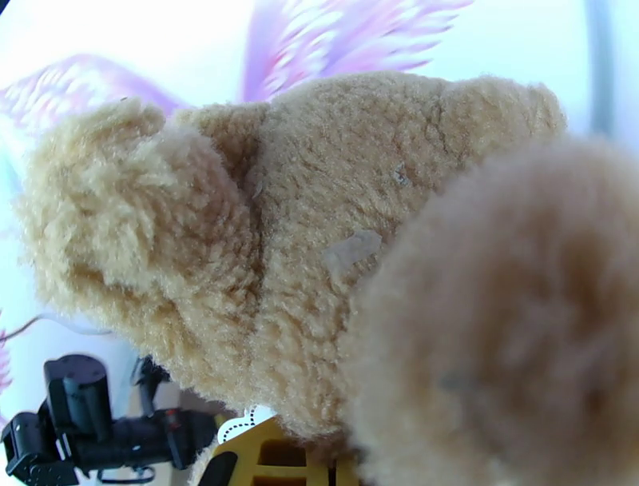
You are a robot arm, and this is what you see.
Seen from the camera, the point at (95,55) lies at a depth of 38.5 centimetres.
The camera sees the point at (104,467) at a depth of 20.8 centimetres.
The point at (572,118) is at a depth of 41.6 centimetres.
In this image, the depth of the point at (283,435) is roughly 6.6 centimetres.
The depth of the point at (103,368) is 23.2 centimetres.
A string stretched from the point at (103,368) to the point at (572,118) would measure 71.2 centimetres.
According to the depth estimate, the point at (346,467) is 5.7 centimetres from the camera.
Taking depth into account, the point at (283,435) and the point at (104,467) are 31.0 centimetres apart.
